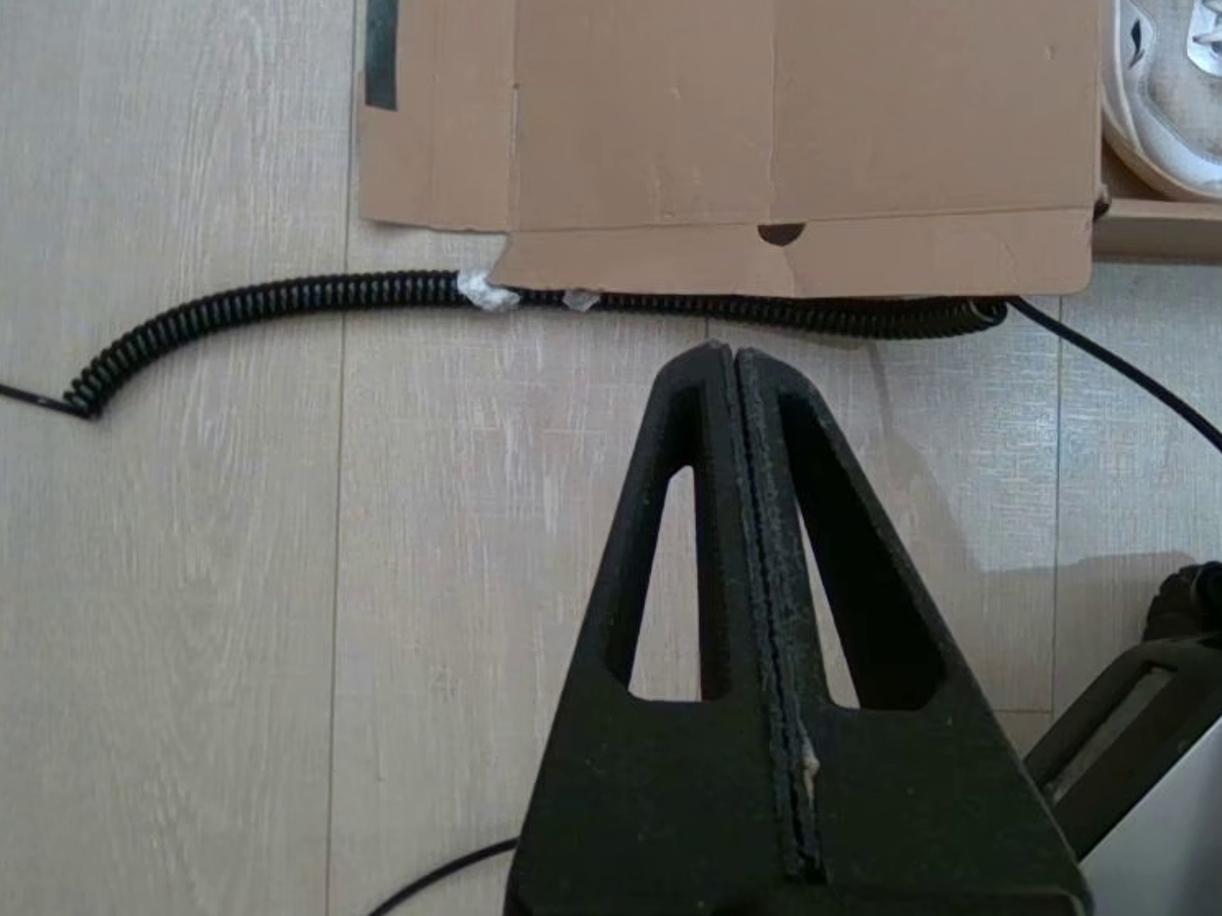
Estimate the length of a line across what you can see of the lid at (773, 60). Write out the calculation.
Real span ≈ 39.8 cm
Opposite edges: (361, 60), (1099, 60)
Span in the image = 1099 - 361 = 738 px
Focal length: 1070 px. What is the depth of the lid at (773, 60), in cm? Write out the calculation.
Distance from the camera = focal length × real span / span in the image = 1070 × 39.8 / 738 = 57.7 cm
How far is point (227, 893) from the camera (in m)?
0.62
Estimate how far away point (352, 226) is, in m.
0.62
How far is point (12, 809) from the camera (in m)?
0.62
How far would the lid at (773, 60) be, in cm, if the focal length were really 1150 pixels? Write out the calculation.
Distance from the camera = focal length × real span / span in the image = 1150 × 39.8 / 738 = 62.0 cm
